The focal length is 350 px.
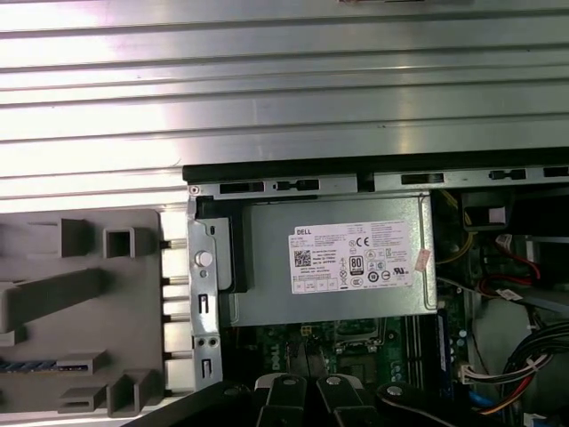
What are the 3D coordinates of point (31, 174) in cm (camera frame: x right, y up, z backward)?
(-27.6, 4.7, -37.9)

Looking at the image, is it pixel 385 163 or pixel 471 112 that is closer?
pixel 385 163

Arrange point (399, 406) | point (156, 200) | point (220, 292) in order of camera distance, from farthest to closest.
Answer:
point (156, 200), point (220, 292), point (399, 406)

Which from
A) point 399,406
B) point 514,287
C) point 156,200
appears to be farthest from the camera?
point 156,200

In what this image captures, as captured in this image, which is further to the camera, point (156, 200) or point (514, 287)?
point (156, 200)

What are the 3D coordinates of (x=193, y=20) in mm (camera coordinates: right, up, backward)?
(-102, 220, -388)

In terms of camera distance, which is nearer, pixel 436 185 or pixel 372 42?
pixel 436 185

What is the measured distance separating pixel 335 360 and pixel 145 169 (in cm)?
28.6

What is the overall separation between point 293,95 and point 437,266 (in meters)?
0.242

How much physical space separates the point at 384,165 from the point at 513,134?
0.270 meters

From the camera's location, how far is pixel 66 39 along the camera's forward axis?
1.259 feet

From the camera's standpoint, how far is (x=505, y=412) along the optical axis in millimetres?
320

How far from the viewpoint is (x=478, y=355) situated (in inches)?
14.23

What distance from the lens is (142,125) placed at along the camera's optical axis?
0.383 meters

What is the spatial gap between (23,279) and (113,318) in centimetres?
10.4

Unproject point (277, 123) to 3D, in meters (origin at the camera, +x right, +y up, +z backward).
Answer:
(-0.008, 0.104, -0.386)

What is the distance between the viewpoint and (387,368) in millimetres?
362

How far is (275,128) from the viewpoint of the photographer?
38.6 cm

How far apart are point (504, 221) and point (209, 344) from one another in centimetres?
20.4

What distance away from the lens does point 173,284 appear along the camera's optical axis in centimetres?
37.9

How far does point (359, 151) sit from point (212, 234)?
0.233m

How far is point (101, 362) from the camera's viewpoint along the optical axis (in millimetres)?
362

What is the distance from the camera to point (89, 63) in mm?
384
